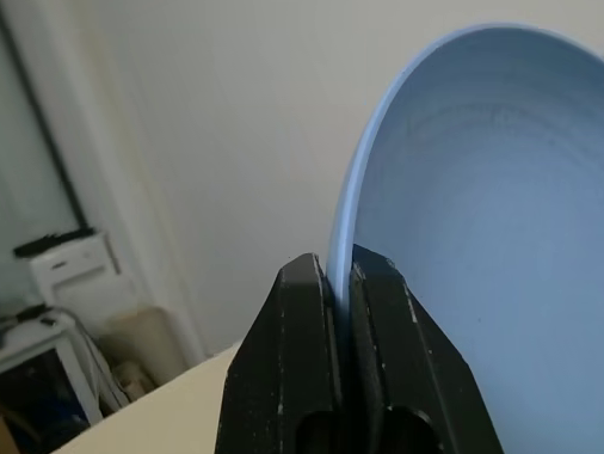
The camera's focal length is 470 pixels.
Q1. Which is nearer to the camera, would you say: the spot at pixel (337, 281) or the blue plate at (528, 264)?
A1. spot at pixel (337, 281)

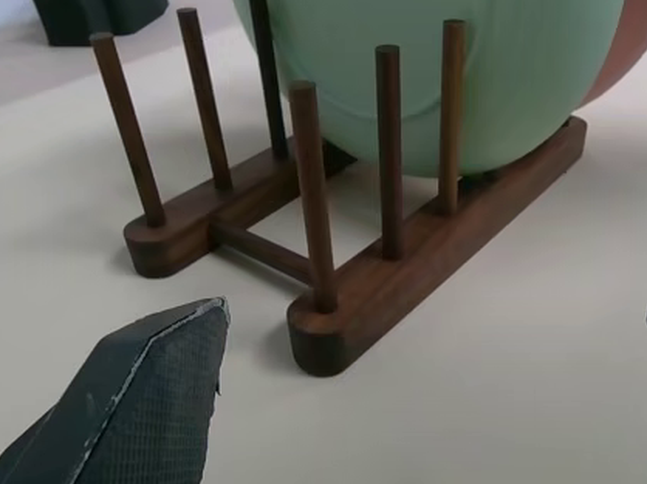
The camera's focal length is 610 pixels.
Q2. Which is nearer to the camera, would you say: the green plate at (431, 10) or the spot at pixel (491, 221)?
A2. green plate at (431, 10)

